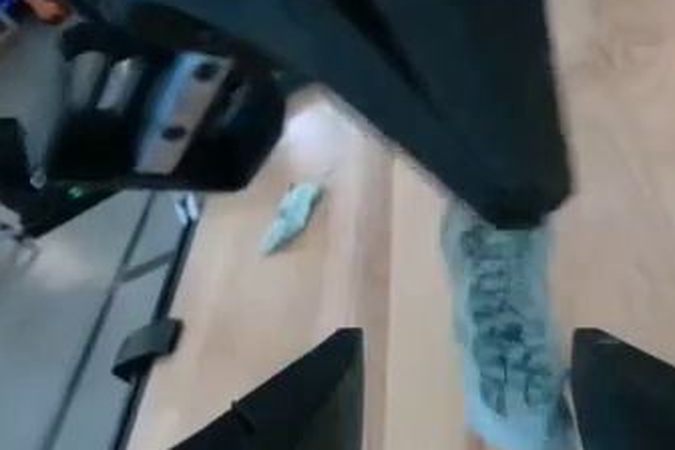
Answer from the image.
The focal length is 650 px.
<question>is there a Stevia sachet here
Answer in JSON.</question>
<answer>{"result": true}</answer>
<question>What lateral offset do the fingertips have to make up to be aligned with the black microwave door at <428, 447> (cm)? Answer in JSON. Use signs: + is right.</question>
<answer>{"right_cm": null}</answer>
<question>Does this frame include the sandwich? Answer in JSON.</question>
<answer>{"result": false}</answer>
